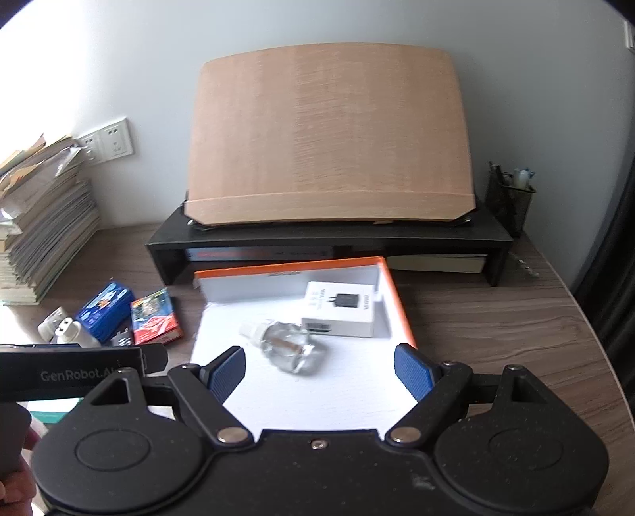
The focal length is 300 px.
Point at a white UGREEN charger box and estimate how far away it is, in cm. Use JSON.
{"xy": [336, 309], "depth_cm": 31.2}
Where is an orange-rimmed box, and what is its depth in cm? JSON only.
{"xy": [353, 389], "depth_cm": 26.5}
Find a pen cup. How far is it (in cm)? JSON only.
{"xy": [508, 203], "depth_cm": 42.0}
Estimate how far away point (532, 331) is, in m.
0.295
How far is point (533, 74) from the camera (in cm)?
32.9
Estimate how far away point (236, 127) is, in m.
0.362
